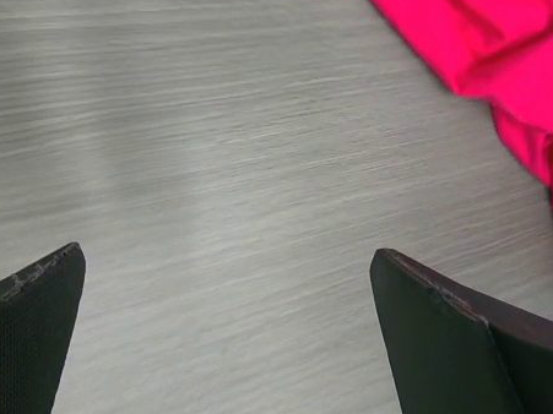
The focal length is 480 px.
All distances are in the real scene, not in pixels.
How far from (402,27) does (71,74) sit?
0.225 meters

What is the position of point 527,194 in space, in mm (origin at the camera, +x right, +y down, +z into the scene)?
(220, -11, 437)

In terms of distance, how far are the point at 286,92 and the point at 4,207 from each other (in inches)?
7.09

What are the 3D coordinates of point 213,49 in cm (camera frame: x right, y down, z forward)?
(-3.8, -9.4, 28.5)

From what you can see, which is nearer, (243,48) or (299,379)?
(243,48)

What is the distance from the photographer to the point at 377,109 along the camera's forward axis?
347 mm

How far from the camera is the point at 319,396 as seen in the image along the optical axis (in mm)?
352

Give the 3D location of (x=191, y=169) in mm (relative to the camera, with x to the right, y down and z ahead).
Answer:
(-51, -23, 287)

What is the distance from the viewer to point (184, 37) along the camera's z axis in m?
0.276

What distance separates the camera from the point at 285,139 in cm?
31.5

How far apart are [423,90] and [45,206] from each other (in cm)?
27.5

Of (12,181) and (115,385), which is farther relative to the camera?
(115,385)

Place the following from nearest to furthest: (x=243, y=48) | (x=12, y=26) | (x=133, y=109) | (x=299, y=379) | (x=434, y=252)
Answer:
(x=12, y=26) → (x=133, y=109) → (x=243, y=48) → (x=299, y=379) → (x=434, y=252)

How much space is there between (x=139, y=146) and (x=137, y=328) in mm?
108

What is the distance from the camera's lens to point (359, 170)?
1.136 feet

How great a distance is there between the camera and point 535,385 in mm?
75

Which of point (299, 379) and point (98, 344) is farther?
point (299, 379)

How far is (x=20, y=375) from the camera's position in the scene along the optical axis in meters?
0.102

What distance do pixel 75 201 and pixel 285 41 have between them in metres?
0.163

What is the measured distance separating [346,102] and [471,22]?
11.7 cm

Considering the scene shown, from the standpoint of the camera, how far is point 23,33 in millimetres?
235

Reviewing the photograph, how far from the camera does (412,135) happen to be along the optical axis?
366mm

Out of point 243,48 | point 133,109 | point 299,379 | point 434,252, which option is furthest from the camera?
point 434,252
